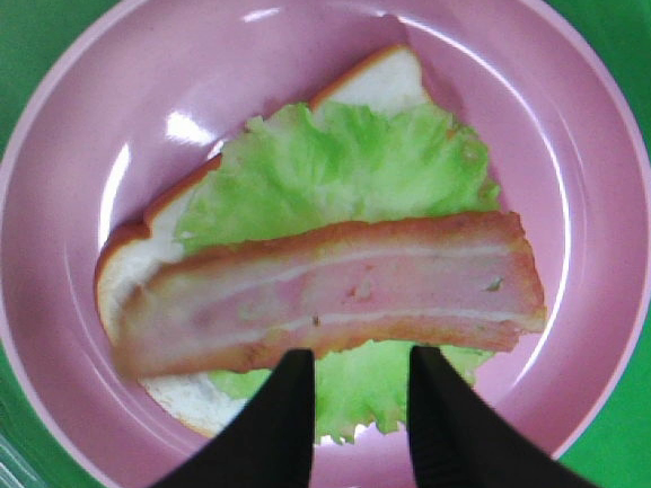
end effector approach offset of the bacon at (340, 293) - 2.3in.
